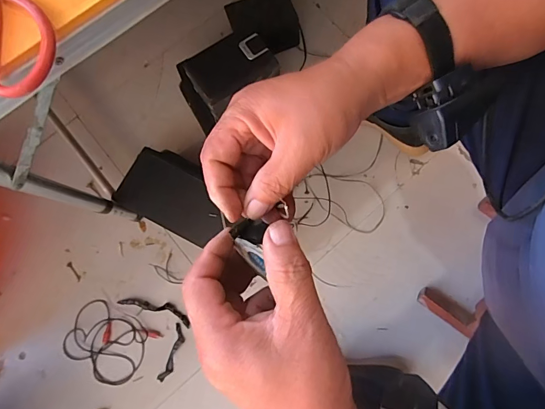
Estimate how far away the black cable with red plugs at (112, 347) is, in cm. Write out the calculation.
Edge pixels: (75, 317), (142, 363)
True size ~ 16.1 cm
Size in pixels = sqrt((142 - 75)**2 + (363 - 317)**2) = 81 px
Focal length ~ 370 px
Depth = focal length * true size / size in pixels = 370 * 16.1 / 81 = 73.5 cm
